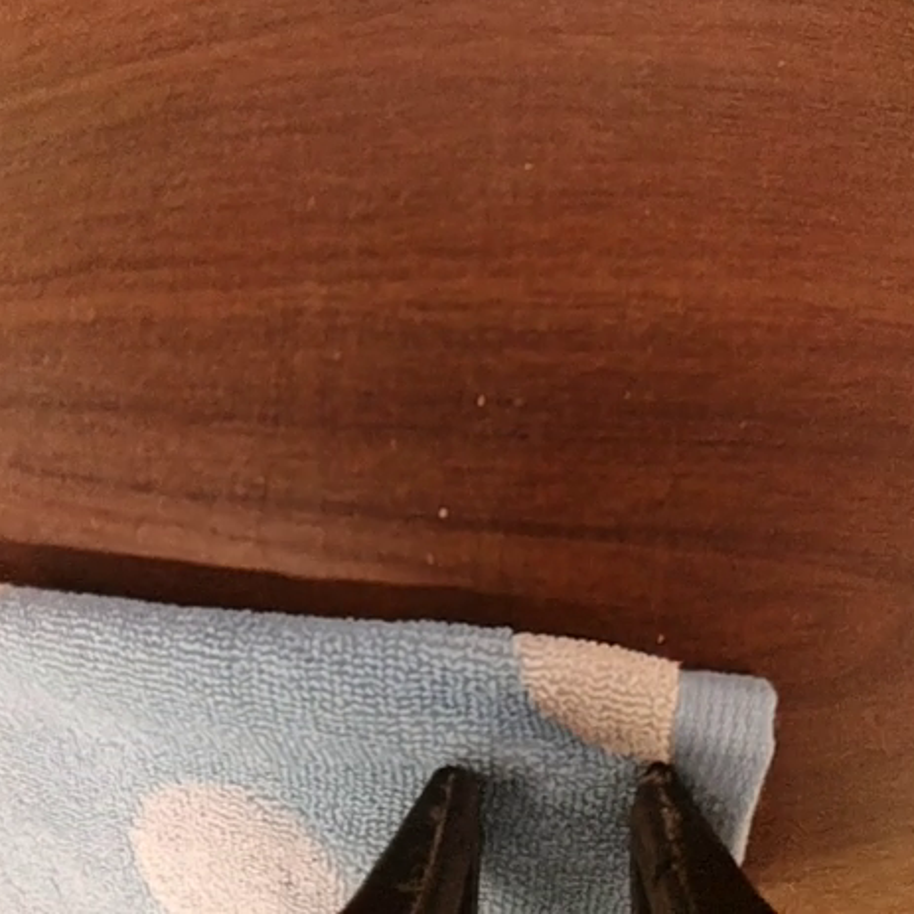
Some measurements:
Horizontally, the light blue spotted cloth towel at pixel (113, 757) is offset from the gripper to the left.
